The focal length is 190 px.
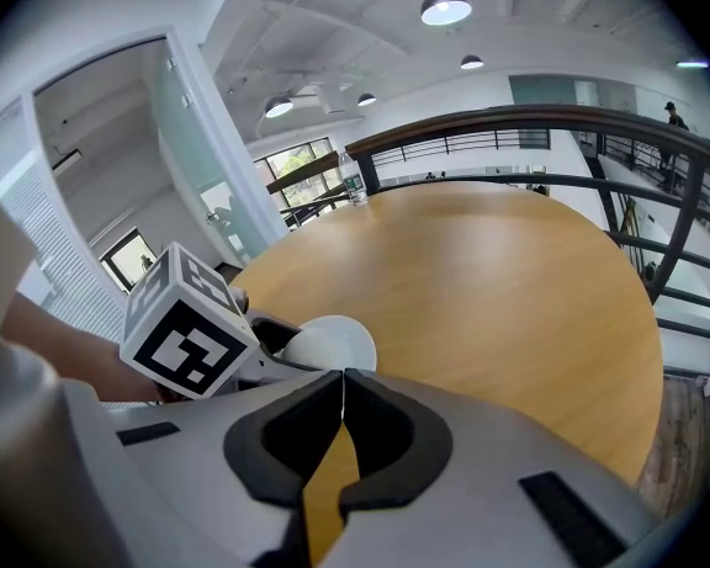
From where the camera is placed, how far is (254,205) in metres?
1.034

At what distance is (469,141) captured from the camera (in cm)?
388.9

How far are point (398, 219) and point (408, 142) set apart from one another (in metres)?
0.358

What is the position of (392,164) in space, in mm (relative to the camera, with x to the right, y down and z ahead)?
(1278, -3947, 5439)

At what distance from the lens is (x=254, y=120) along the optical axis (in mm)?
2646

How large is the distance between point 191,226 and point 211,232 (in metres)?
0.889

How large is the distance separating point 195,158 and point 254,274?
1284mm

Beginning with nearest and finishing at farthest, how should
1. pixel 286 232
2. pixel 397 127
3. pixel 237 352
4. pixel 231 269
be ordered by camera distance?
pixel 237 352, pixel 397 127, pixel 286 232, pixel 231 269

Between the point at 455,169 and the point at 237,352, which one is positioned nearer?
the point at 237,352

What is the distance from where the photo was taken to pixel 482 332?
0.186 metres

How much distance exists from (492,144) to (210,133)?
6.124 m

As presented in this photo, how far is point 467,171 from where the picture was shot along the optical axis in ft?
13.854

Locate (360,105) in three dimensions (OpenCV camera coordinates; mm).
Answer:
(221, -5275, 4162)

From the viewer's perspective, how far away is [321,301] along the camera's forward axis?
327mm

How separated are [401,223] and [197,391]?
0.478 m

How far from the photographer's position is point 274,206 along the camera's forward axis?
113.4 centimetres

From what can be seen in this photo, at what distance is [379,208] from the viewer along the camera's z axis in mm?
584

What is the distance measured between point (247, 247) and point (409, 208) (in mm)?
1435

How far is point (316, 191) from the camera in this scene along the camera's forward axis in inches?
195.94

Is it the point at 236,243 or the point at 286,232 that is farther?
the point at 236,243

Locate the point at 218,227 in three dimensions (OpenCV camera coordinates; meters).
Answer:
(-1.360, -0.560, 1.547)

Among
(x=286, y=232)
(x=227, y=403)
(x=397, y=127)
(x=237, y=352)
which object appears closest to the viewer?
(x=227, y=403)

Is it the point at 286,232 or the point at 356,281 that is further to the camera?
the point at 286,232
